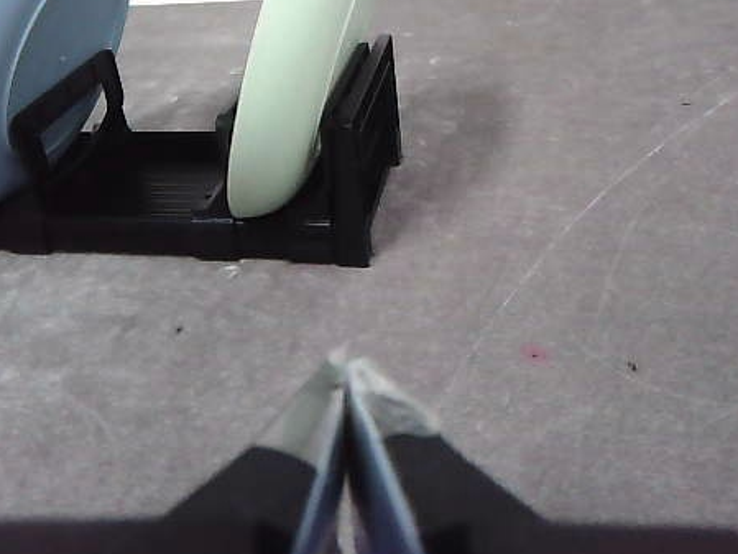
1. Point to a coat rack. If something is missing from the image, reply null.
null
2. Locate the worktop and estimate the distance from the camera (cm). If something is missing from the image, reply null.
[631, 221], 38 cm
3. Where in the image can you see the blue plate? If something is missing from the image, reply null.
[9, 40]
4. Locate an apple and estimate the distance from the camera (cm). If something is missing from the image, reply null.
null
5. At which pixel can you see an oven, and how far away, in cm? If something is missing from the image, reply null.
null
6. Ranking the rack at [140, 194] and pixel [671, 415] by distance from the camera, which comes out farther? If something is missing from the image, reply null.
rack at [140, 194]
